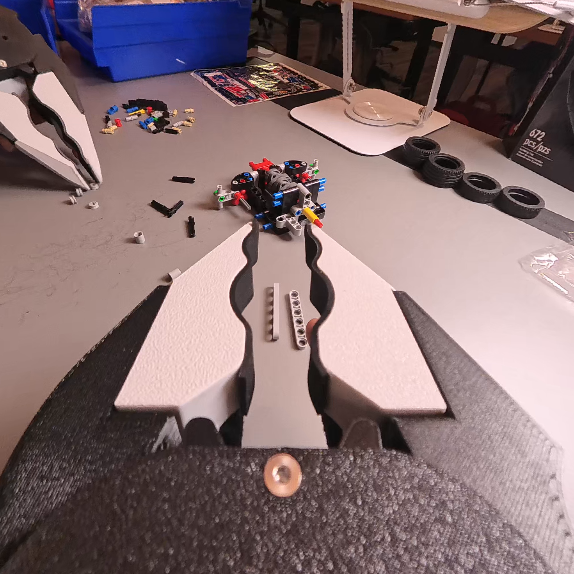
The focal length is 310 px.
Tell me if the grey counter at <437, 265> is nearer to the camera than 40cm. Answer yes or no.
Yes
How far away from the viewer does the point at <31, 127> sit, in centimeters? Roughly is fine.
The camera is 26cm from the point at <31, 127>.
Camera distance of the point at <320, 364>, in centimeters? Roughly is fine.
Its depth is about 7cm.
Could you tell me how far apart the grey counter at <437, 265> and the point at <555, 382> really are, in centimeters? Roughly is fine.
About 11cm, straight-line.
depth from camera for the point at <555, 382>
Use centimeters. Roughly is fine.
Looks like 22cm.
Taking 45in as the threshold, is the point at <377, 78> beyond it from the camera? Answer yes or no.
Yes
